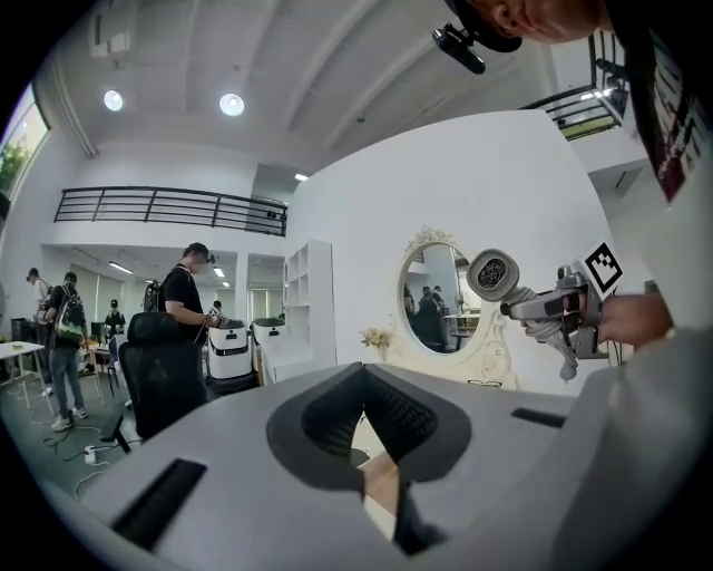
Input: Give me the depth of pixel column 241, row 339. Give it in millimeters. No need to be exact.
Output: 2087 millimetres
Input: What's the depth of the dryer at column 495, row 274 in this frame (millimeters)? No need to be exact.
Output: 184 millimetres
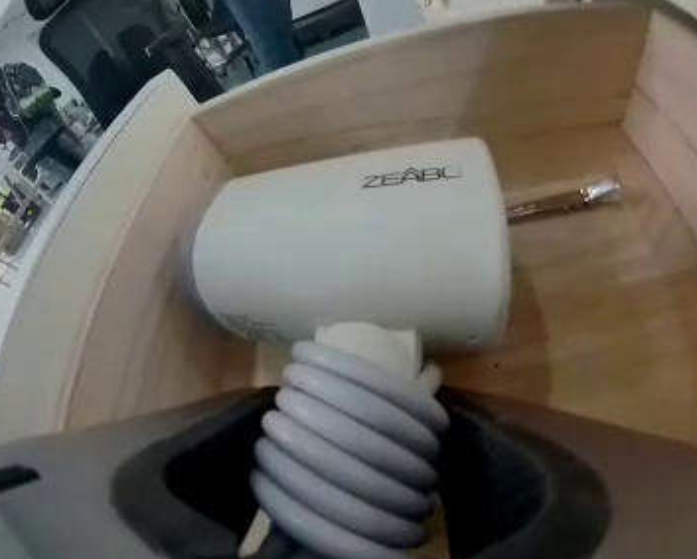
Input: Give me the depth of the white hair dryer at column 358, row 239. Give it in millimeters. No need to be exact.
Output: 85 millimetres
Input: What's the depth of pixel column 330, row 241 in this frame (millimeters)? No need to be exact.
Output: 87 millimetres
